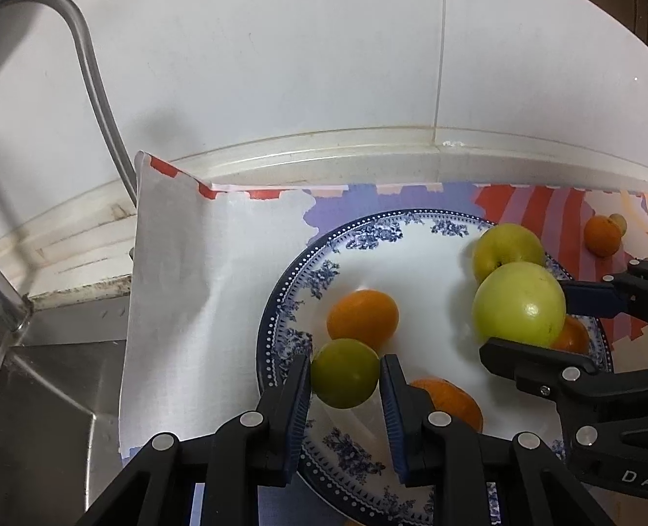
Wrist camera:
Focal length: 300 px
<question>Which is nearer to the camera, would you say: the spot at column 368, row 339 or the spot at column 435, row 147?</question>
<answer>spot at column 368, row 339</answer>
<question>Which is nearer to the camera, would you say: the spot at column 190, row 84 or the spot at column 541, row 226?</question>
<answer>spot at column 190, row 84</answer>
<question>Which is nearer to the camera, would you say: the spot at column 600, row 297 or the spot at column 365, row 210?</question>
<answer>spot at column 600, row 297</answer>
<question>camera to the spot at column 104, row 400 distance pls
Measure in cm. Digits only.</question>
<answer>16.4</answer>
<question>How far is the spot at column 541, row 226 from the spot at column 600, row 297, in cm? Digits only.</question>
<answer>15.2</answer>
